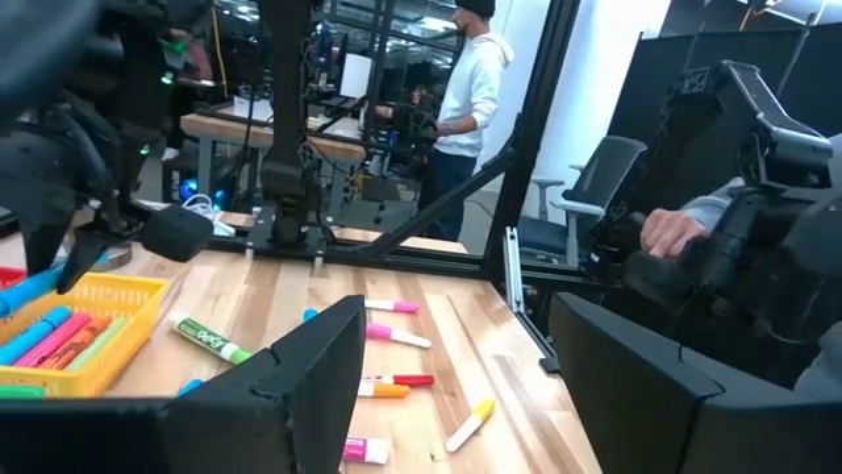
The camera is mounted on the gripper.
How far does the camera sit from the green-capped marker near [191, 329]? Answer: 44.8 cm
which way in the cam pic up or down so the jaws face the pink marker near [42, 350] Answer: down
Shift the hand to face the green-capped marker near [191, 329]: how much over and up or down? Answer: left by 25.7 cm / down by 18.5 cm
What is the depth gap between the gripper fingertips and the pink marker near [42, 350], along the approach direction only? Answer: 21.6 cm
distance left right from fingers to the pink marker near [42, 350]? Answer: left by 34.5 cm
